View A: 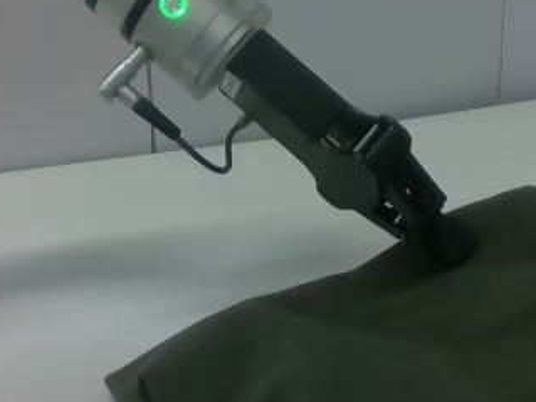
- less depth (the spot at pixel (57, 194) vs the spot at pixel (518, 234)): The spot at pixel (518, 234).
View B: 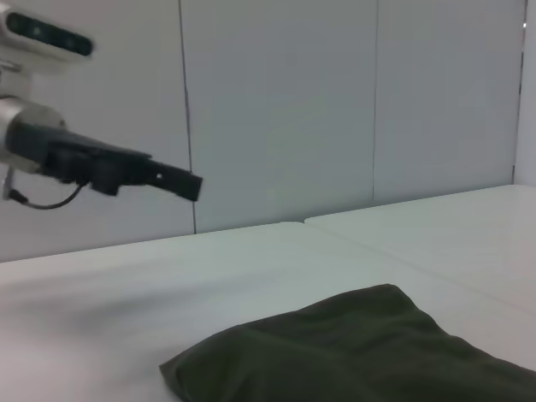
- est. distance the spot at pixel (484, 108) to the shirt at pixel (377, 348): 853 millimetres.
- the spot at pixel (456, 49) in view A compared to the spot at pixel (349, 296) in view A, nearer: The spot at pixel (349, 296) in view A.
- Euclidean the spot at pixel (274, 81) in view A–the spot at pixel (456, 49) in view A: 525 millimetres.
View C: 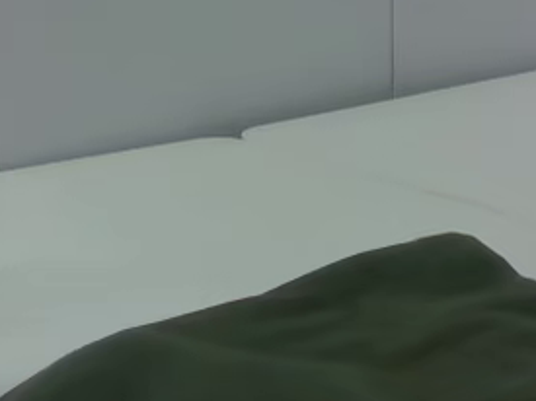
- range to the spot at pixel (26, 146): 921 millimetres.
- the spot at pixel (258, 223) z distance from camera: 736 millimetres.
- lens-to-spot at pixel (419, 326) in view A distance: 517 millimetres.
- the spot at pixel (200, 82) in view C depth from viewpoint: 993 millimetres.
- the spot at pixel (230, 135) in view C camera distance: 1020 millimetres.
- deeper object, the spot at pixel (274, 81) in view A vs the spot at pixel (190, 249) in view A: The spot at pixel (190, 249) in view A.
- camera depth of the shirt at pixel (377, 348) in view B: 472 millimetres.
